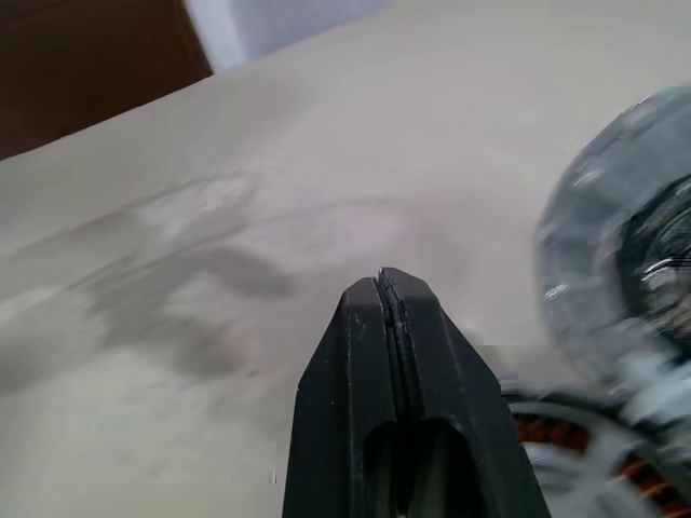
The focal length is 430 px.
Camera distance of the spot at [672, 151] (mm)? Answer in JSON.
Answer:
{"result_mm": 93}
Which has the larger depth value, the spot at [167, 328] or the spot at [382, 359]? Answer in JSON.
Answer:
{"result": "spot at [167, 328]"}
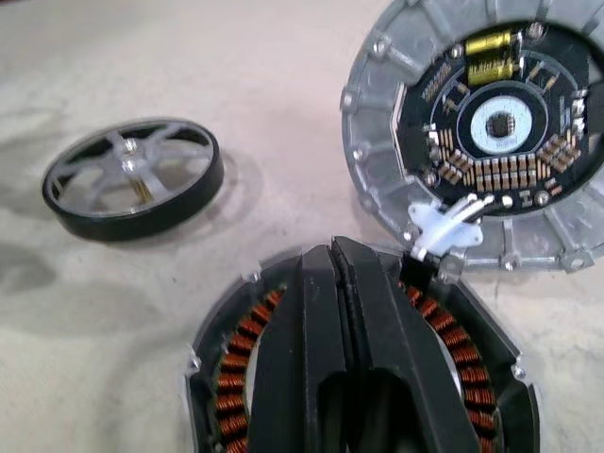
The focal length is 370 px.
Camera distance of the spot at [528, 231] (mm)? Answer in JSON.
Answer:
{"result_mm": 106}
Which has the larger depth value, the spot at [523, 29] or the spot at [58, 109]? Answer in JSON.
Answer:
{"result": "spot at [58, 109]"}
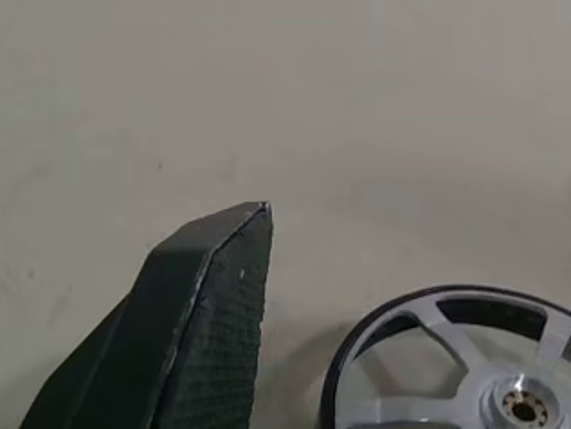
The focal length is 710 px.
Camera distance of the spot at [139, 179] (mm)? Answer in JSON.
Answer:
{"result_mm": 243}
Which has the larger depth value, the spot at [370, 343] or the spot at [108, 161]? Answer in JSON.
Answer:
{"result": "spot at [108, 161]"}
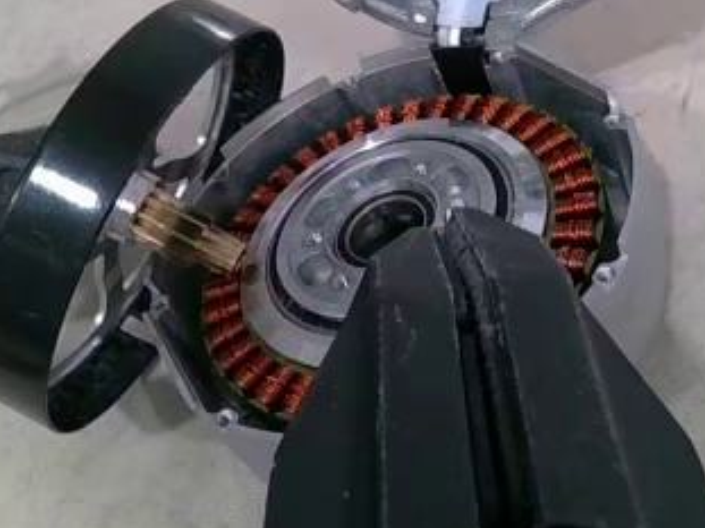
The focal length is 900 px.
Camera distance of the spot at [517, 232] (mm)? Answer in JSON.
Answer:
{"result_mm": 87}
Which has the larger depth value, the spot at [447, 234] or the spot at [379, 78]? Answer in JSON.
Answer:
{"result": "spot at [379, 78]"}
